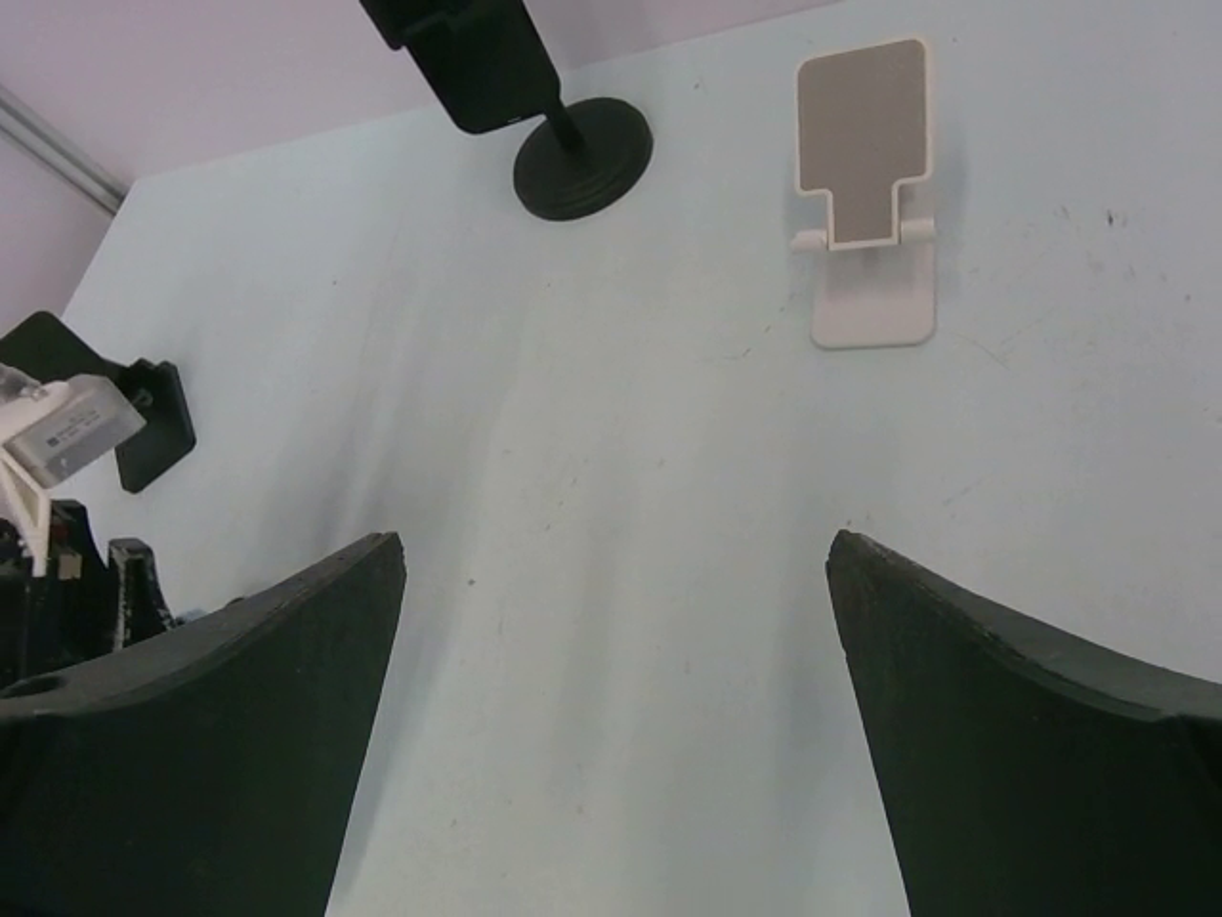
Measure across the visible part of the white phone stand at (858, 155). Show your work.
Physical span ≈ 14.8 cm
Edge pixels: (854, 51), (868, 347)
Span in the image = √((868 − 854)² + (347 − 51)²) = 296 px
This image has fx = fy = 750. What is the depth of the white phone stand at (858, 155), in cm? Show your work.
Depth = focal length × physical span ÷ span in the image = 750 × 14.8 ÷ 296 = 37.5 cm
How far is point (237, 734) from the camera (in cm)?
8.7
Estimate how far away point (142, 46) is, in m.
0.68
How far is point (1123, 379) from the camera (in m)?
0.36
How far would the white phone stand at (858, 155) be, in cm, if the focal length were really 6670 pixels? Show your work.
Depth = focal length × physical span ÷ span in the image = 6670 × 14.8 ÷ 296 = 333.5 cm
